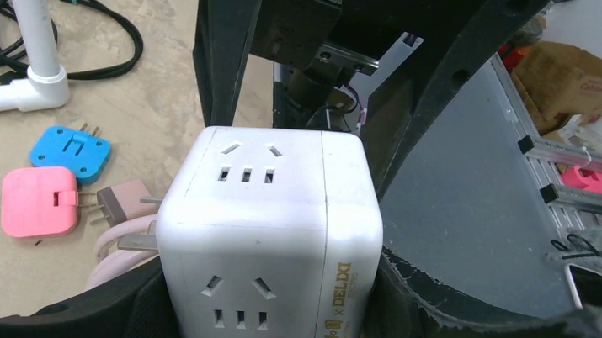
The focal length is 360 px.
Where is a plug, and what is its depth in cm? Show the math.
Location: (269, 220)
Edge pixels: (155, 234), (382, 243)
Size in pixels = √((382 - 155)² + (243 - 234)²) = 227 px
Actual size ≈ 5.6 cm
Distance = focal length × actual size / size in pixels = 360 × 5.6 / 227 = 8.9 cm
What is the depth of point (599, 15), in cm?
239.0
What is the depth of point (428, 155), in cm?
60.0
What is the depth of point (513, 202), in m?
0.617
